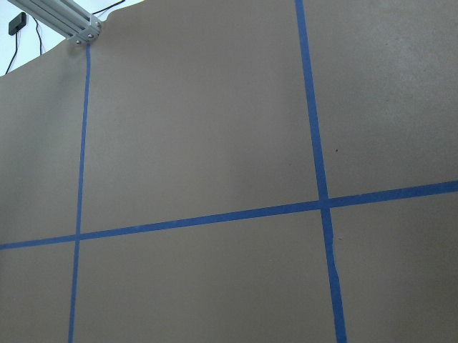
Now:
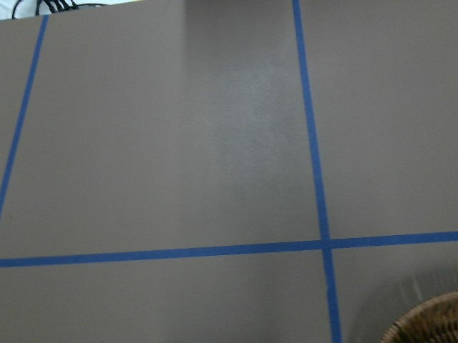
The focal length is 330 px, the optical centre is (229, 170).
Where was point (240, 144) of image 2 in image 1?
out of view
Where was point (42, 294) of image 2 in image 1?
[417, 237]
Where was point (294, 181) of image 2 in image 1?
out of view
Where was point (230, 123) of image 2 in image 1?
out of view
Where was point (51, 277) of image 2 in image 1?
[422, 217]
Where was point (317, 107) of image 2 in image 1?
out of view
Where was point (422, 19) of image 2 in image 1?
out of view
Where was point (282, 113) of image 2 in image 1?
out of view
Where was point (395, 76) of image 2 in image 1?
out of view
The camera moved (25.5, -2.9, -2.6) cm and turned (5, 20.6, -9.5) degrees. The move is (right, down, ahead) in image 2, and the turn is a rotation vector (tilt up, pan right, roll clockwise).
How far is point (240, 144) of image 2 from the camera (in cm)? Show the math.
In image 1: out of view, so can't triangulate
Depth ≈ 41.3 cm
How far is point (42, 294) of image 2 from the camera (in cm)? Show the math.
In image 1: (417, 237)
Lens distortion: small
Without the rotation = (417, 237) rotated by (-5, -20.6, 9.5) degrees = (271, 276)
Disparity in x = 271 - 42 = 229 px
Pixels from centre = 271 - 229 = 42 px
Depth = (focal length · move right - pixels from centre · move ahead) / disparity = (330 · 25.5 - 42 · (-2.6)) / 229 = (8415 - (-109.2)) / 229 = 8524.2 / 229 = 37.2 cm
